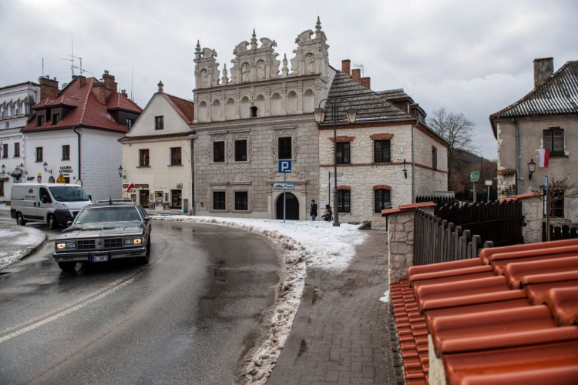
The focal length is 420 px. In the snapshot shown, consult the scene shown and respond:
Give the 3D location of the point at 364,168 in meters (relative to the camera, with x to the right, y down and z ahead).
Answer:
(5.14, -1.64, 28.62)

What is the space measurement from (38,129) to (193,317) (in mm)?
42900

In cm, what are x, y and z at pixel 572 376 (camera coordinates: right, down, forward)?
(95, 61, 141)

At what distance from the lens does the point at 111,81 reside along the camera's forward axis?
1773 inches

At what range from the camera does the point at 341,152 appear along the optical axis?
96.9 feet

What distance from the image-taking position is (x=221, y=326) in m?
6.55

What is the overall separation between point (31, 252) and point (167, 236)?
206 inches

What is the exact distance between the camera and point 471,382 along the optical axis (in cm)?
146

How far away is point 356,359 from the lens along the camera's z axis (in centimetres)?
497

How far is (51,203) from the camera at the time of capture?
22.5 meters

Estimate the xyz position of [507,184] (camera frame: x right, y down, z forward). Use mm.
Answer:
(13630, -505, 26391)

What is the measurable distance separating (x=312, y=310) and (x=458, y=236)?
3.66 m

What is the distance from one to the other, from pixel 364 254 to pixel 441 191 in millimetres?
26884

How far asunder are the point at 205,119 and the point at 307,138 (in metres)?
9.06

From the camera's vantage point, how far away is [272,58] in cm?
3139

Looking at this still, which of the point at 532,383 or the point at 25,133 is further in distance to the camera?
the point at 25,133

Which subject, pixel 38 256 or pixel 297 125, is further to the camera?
pixel 297 125

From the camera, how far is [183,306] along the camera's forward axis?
24.9 ft

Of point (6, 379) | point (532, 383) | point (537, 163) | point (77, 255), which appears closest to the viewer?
point (532, 383)

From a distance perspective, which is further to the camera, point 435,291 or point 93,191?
point 93,191

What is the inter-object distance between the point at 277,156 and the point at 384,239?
17.2 metres

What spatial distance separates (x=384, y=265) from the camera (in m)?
10.8

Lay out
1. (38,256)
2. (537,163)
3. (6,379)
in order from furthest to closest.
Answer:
(537,163), (38,256), (6,379)
